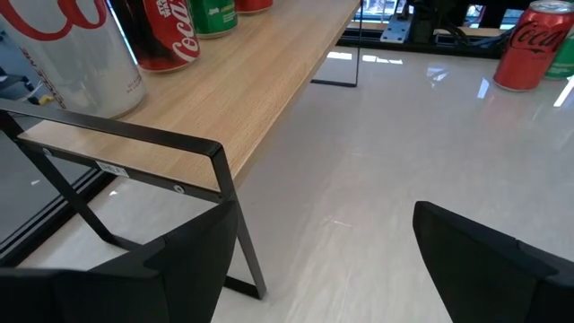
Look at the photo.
For point (3,210) versus point (532,250), the deeper object is point (3,210).
Point (273,21) sits 37.8 cm from the camera.
From where the picture was taken, point (291,288) is about 27.1 cm away.
Point (387,23) is more remote from the camera than point (32,134) by 46.8 cm.
